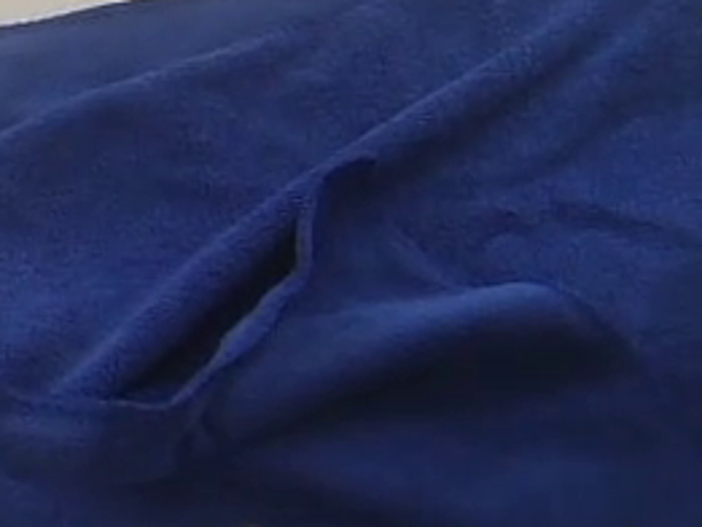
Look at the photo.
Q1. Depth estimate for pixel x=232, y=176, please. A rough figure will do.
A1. 0.40 metres

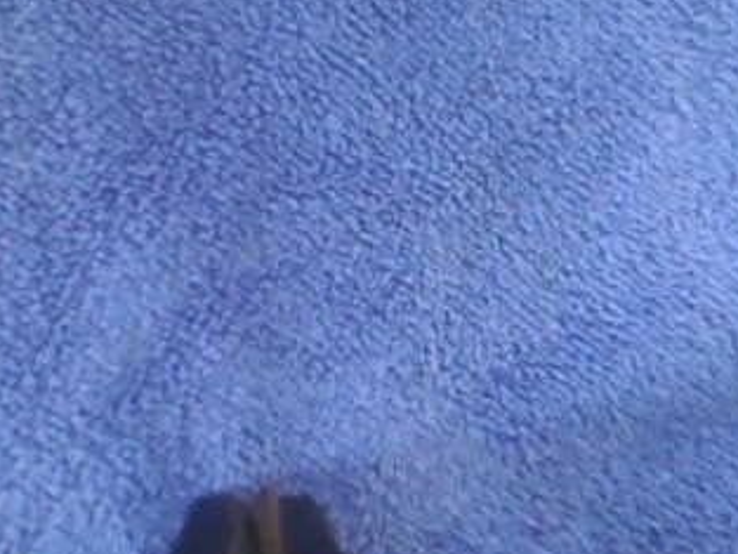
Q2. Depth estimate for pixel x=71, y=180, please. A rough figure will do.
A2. 0.11 metres

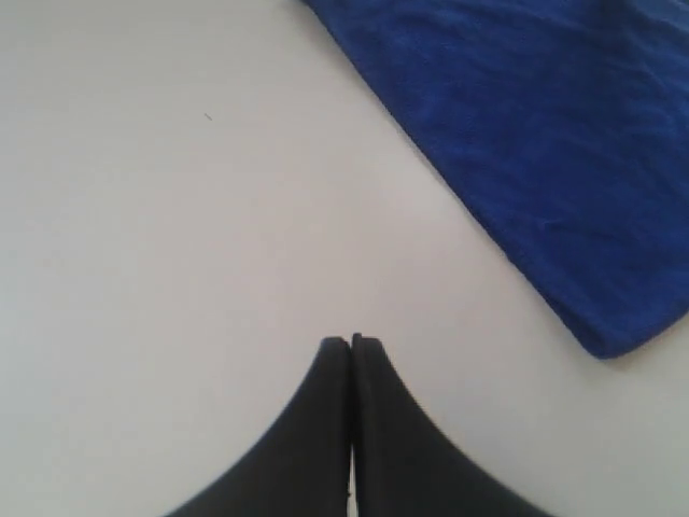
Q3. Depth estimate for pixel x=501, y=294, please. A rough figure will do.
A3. 0.29 metres

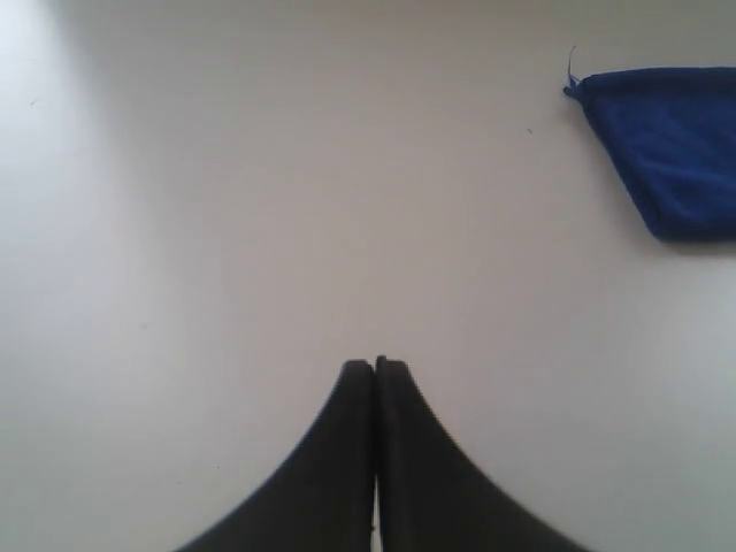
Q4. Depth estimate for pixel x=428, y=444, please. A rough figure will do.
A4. 0.08 metres

